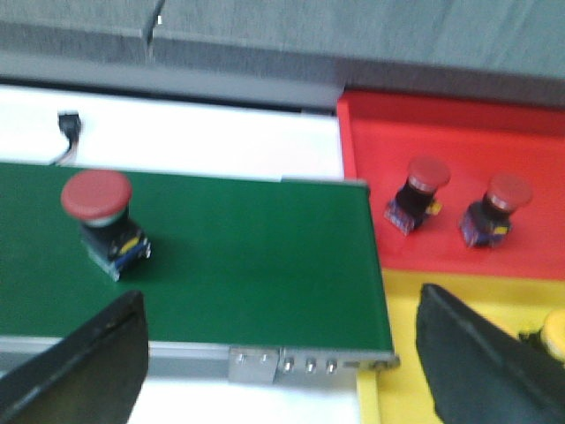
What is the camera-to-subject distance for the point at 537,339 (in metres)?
0.323

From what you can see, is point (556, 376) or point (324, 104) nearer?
point (556, 376)

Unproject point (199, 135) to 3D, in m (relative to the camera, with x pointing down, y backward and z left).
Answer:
(-0.076, -0.502, 0.092)

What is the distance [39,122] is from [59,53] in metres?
0.080

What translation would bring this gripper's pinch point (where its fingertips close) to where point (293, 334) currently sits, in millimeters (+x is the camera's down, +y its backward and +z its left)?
(57, -175, -6)

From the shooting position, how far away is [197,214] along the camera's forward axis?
344mm

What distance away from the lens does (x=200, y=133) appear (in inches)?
19.84

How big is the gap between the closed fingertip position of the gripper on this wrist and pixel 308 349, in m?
0.182

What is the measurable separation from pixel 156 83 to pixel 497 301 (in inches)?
16.92

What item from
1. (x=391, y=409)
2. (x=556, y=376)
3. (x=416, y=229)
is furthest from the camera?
(x=416, y=229)

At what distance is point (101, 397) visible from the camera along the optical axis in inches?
3.40

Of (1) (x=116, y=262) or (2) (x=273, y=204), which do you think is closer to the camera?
(1) (x=116, y=262)

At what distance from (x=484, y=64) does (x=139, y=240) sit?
0.408m

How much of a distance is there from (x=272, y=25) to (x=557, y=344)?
15.90 inches

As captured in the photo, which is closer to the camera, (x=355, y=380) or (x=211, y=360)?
(x=211, y=360)

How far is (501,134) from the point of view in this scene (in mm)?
545

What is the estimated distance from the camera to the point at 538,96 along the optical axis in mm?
497

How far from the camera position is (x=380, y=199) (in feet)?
1.507

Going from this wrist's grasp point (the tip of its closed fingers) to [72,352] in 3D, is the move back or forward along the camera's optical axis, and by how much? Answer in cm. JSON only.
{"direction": "back", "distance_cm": 3.5}

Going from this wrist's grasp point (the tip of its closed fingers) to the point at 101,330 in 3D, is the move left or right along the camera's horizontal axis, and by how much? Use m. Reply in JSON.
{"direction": "left", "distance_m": 0.039}

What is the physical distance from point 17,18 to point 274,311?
40.4cm

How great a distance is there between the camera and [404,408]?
33.2 centimetres

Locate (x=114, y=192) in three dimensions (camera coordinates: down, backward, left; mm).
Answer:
(-6, -273, 104)

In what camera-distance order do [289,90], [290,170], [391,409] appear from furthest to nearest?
1. [289,90]
2. [290,170]
3. [391,409]

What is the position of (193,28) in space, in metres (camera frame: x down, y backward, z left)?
(-0.185, -0.468, 0.092)

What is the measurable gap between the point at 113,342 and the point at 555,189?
0.532m

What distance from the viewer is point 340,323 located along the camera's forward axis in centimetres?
29.9
